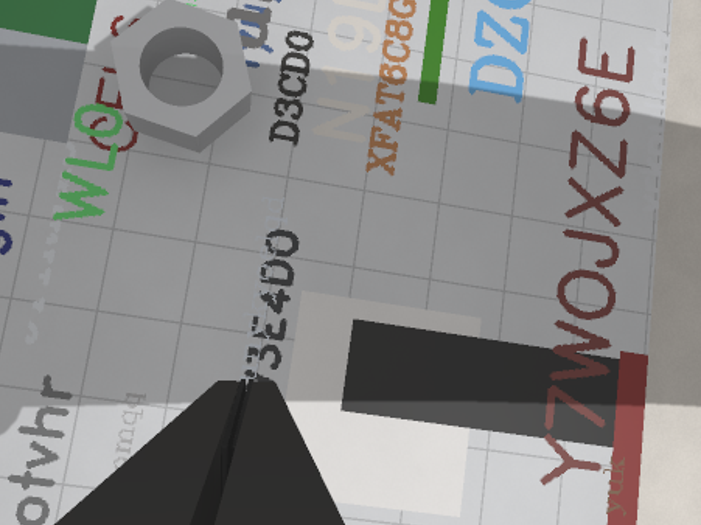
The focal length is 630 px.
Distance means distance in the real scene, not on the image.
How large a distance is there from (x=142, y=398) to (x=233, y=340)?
33 mm

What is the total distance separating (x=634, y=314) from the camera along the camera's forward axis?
8.91 inches

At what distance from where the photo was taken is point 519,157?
0.22 meters

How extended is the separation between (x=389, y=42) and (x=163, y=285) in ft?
0.37

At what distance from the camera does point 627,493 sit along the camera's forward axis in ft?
0.72

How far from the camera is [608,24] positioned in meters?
0.23

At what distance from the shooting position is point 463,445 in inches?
8.34

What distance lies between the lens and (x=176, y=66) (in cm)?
20.3

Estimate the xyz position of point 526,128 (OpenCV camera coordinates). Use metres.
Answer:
(0.062, -0.048, 0.224)

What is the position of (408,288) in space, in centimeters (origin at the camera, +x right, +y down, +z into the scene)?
(1.9, 0.8, 21.2)

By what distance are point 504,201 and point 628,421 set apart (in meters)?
0.09

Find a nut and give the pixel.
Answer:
[165,42]

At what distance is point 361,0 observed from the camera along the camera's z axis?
216 millimetres

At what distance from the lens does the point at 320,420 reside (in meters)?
0.20
